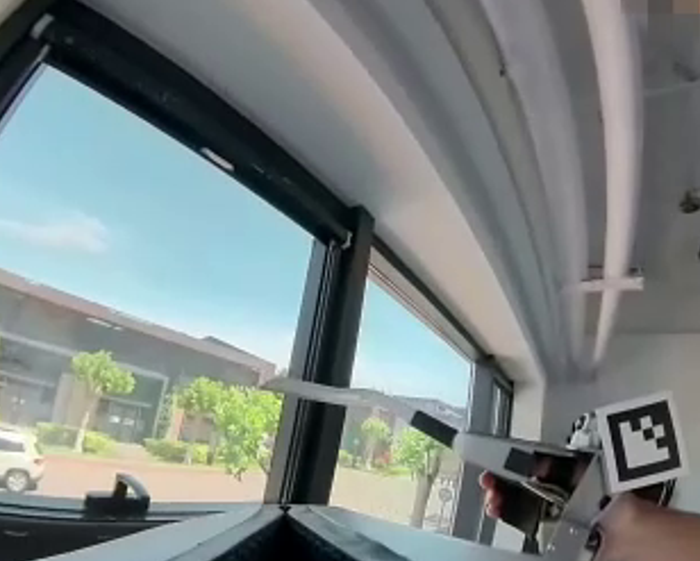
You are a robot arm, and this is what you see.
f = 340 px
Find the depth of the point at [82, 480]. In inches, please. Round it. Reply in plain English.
Relative to the camera, the point at [82, 480] sits at a depth of 17 in.
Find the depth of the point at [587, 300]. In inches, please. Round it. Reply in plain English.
Relative to the camera, the point at [587, 300] sits at a depth of 73 in.
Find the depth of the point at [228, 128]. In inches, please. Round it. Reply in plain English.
Relative to the camera, the point at [228, 128] sits at a depth of 28 in.
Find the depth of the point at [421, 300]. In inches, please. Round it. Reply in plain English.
Relative to the camera, the point at [421, 300] sits at a depth of 58 in.
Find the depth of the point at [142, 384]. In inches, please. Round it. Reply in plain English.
Relative to the camera, the point at [142, 384] sits at a depth of 22 in.
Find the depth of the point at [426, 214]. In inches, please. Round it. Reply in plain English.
Relative to the camera, the point at [426, 214] sits at a depth of 41 in.
